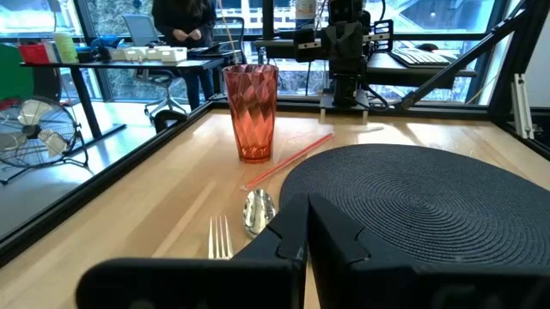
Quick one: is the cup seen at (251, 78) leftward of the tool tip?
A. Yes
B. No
A.
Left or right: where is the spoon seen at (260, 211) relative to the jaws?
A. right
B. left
B.
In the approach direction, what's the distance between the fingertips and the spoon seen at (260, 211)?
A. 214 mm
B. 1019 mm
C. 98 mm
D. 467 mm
A.
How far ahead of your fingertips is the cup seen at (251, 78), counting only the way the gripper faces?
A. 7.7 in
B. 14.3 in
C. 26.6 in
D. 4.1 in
B.
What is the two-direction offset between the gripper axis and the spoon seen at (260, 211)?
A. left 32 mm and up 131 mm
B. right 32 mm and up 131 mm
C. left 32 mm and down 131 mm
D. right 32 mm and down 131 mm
C.
